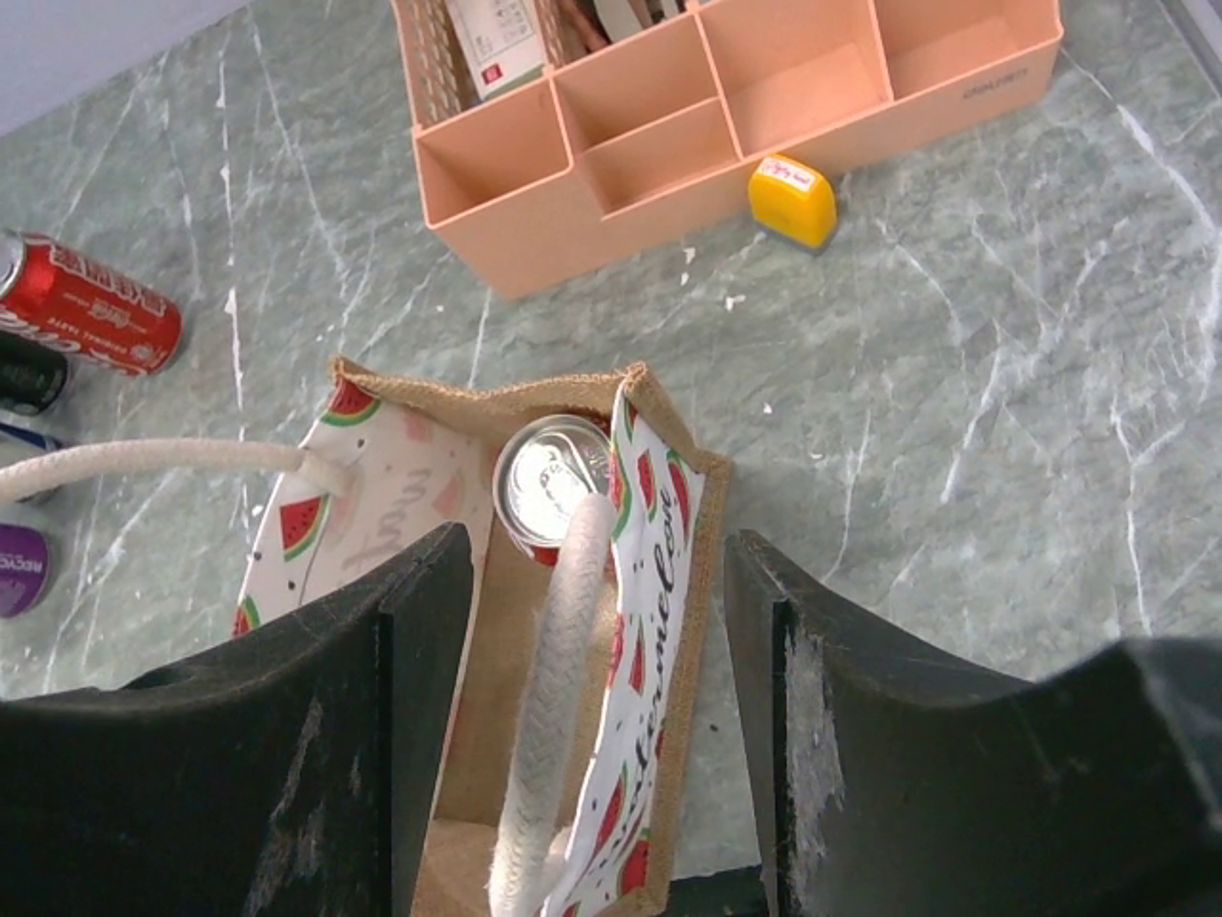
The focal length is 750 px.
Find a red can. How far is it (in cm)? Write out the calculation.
Pixel: (69, 304)
Opposite edges: (65, 352), (98, 264)
Apparent size = √((98 - 65)² + (352 - 264)²) = 94 px
Physical size ≈ 6.1 cm
Distance = focal length · physical size / apparent size = 750 · 6.1 / 94 = 48.7 cm
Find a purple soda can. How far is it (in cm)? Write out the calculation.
Pixel: (23, 545)
Opposite edges: (25, 528), (25, 610)
Apparent size = 610 - 528 = 82 px
Physical size ≈ 5.7 cm
Distance = focal length · physical size / apparent size = 750 · 5.7 / 82 = 52.1 cm
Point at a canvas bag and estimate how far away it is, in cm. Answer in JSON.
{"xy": [396, 459], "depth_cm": 34.1}
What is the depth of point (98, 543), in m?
0.522
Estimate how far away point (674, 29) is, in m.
0.376
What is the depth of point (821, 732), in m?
0.081
